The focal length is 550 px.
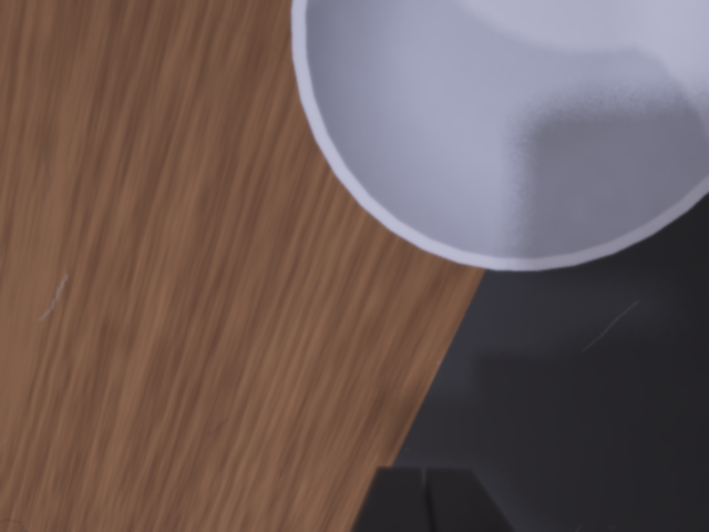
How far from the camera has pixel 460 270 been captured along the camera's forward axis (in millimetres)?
159

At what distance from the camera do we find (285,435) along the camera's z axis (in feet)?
0.589

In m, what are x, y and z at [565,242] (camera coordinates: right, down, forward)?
(0.052, -0.006, 0.134)

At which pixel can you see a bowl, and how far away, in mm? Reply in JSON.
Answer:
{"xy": [511, 120], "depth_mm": 142}

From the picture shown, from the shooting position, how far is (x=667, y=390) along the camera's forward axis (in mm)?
167

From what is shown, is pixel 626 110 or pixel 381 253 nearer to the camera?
pixel 626 110

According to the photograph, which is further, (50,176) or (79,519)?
(79,519)

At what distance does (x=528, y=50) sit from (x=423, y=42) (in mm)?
26

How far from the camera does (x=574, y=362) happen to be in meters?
0.166

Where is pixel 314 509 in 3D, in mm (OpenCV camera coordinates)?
(-14, 83, 188)

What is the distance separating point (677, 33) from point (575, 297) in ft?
0.236

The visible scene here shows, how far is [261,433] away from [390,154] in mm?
101

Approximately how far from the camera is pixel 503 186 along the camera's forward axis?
0.144 meters

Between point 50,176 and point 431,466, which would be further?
point 431,466

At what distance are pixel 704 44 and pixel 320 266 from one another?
11.0cm

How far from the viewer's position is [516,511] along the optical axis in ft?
0.601

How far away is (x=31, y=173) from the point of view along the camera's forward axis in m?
0.158

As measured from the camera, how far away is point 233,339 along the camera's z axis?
0.559 feet
